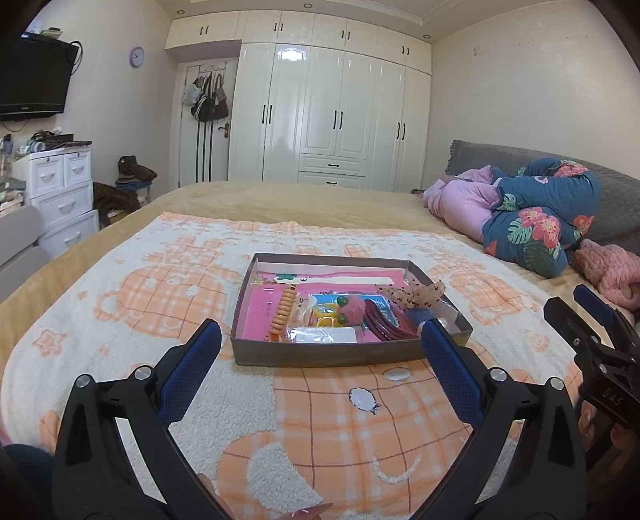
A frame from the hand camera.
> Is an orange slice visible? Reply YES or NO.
NO
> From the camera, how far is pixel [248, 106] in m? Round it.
Pixel [248, 106] sits about 2.3 meters away.
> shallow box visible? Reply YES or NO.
YES
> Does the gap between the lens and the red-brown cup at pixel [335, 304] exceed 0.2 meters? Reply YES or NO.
I can't tell, because I don't see any red-brown cup.
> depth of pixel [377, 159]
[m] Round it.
The depth is 2.7 meters.
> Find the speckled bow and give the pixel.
[412, 292]
